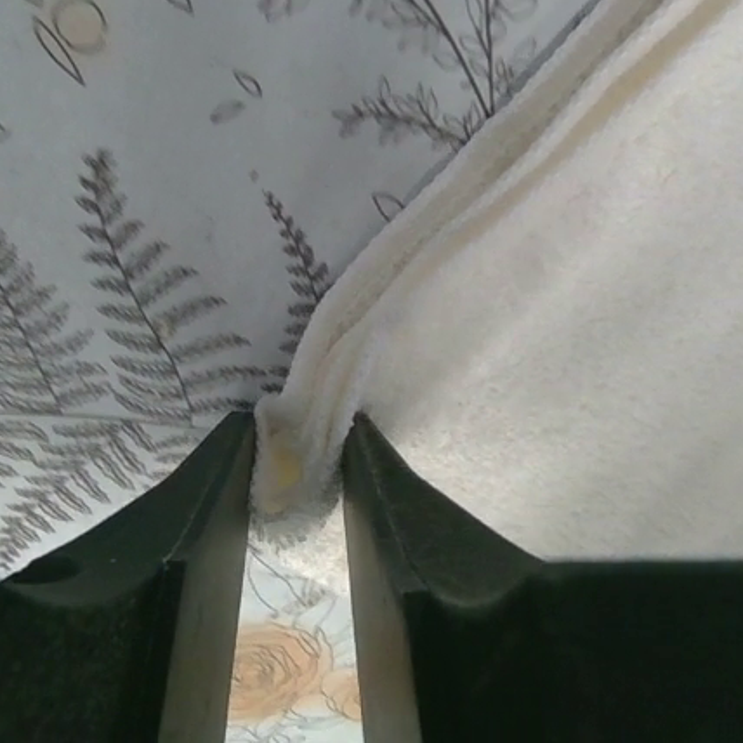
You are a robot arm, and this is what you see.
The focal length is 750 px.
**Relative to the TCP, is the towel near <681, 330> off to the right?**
yep

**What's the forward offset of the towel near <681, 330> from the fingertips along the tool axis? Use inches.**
0.7

